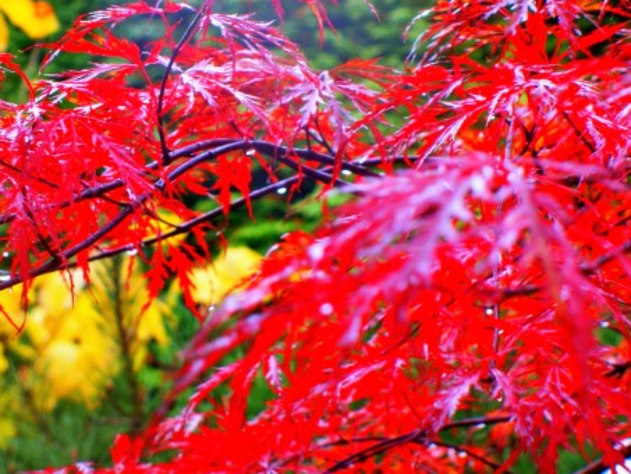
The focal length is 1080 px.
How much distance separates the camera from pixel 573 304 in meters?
0.53

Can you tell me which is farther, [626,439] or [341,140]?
[626,439]

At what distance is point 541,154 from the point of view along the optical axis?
101 centimetres

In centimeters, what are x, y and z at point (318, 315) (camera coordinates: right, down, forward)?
(0, 5, 70)

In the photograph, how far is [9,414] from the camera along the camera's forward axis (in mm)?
2614

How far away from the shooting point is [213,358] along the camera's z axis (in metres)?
0.63

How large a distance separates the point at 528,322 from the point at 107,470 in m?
0.64

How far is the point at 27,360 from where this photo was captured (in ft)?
10.3

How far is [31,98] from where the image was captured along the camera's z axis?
1.02m

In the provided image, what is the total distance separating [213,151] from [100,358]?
1.65 meters

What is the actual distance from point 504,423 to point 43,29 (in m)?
1.05

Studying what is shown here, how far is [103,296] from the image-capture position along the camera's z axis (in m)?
2.30

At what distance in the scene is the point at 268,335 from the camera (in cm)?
64

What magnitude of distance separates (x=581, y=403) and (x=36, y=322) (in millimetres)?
2077

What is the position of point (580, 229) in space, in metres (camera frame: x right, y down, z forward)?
(0.20, -0.01, 0.81)

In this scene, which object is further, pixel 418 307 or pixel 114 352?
pixel 114 352

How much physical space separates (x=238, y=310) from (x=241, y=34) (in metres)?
0.55

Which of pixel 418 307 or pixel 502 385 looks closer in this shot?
pixel 418 307

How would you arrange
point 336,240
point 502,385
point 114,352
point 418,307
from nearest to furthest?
point 336,240, point 418,307, point 502,385, point 114,352

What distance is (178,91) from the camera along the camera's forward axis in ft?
3.39

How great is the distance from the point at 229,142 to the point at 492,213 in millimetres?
373

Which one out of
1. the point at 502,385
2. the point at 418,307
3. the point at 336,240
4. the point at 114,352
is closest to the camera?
the point at 336,240

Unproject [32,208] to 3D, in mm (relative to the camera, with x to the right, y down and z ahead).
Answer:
(-244, -25, 922)
